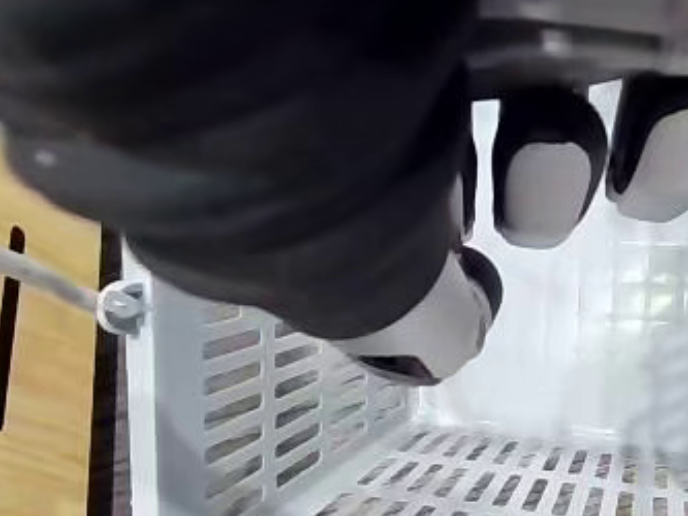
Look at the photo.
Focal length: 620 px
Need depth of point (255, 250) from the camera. 6.4 cm
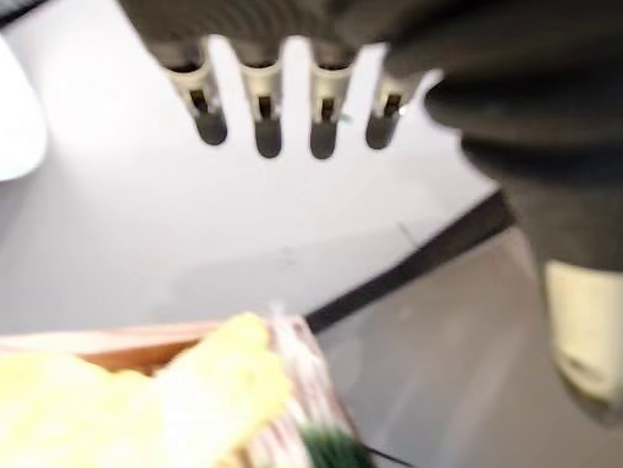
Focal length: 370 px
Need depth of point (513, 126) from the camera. 7.3 cm
